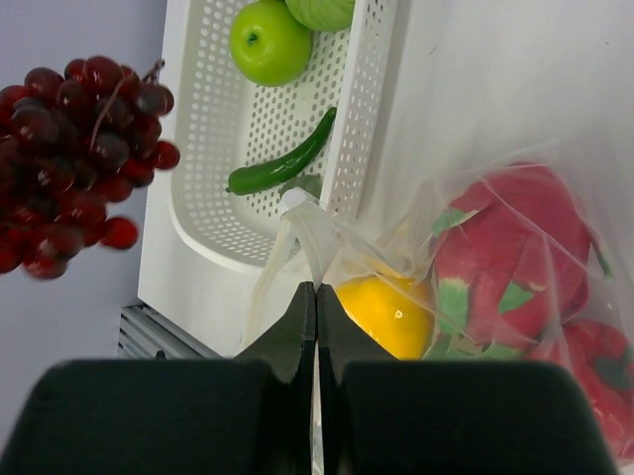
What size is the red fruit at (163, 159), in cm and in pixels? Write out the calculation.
Real span ≈ 1.5 cm
Edges: (158, 168), (173, 145)
Span in pixels = sqrt((173 - 158)^2 + (168 - 145)^2) = 27 px
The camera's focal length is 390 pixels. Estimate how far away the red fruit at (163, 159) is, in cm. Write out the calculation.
Depth = focal length * real span / span in pixels = 390 * 1.5 / 27 = 21.7 cm
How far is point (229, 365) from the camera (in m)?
0.034
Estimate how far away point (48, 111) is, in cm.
18.4
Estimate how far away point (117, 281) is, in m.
0.707
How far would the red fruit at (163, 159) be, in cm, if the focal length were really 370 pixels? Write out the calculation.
Depth = focal length * real span / span in pixels = 370 * 1.5 / 27 = 20.6 cm
